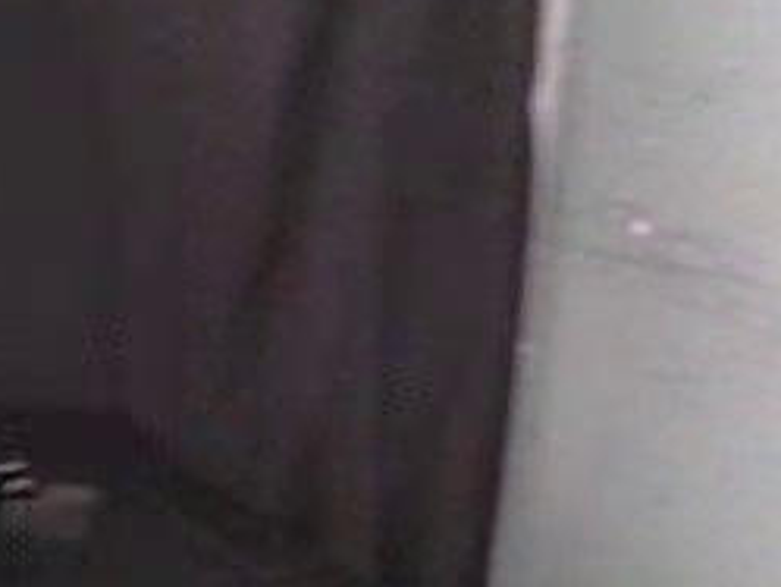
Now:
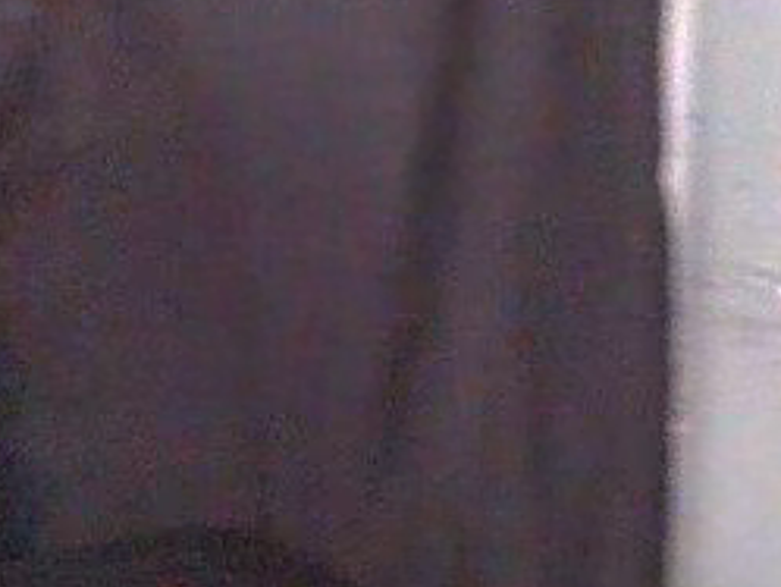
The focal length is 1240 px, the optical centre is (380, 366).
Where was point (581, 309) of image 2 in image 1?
[442, 223]
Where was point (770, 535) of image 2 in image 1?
[599, 454]
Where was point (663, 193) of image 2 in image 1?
[531, 117]
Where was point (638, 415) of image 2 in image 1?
[486, 331]
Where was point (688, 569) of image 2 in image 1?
[521, 481]
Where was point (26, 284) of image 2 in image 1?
out of view
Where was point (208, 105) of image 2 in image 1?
out of view
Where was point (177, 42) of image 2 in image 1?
out of view
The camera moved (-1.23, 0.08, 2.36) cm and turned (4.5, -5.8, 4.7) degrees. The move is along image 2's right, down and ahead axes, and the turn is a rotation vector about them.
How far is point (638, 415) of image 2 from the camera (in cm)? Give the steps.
In image 1: (486, 331)
Lens distortion: small
With the camera's turn undone = (486, 331) rotated by (-4.5, 5.8, -4.7) degrees = (615, 415)
Shift in x = 615 - 638 = -23 px
Pixels from centre = 615 - 380 = 235 px
Depth = (focal length · move right - pixels from centre · move ahead) / shift = (1240 · (-1.23) - 235 · 2.36) / (-23) = (-1525.2 - 554.6) / (-23) = -2079.8 / (-23) = 90.4 cm
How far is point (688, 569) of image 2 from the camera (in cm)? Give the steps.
In image 1: (521, 481)
Lens distortion: small
With the camera's turn undone = (521, 481) rotated by (-4.5, 5.8, -4.7) degrees = (665, 565)
Shift in x = 665 - 688 = -23 px
Pixels from centre = 665 - 380 = 285 px
Depth = (focal length · move right - pixels from centre · move ahead) / shift = (1240 · (-1.23) - 285 · 2.36) / (-23) = (-1525.2 - 672.6) / (-23) = -2197.8 / (-23) = 95.6 cm
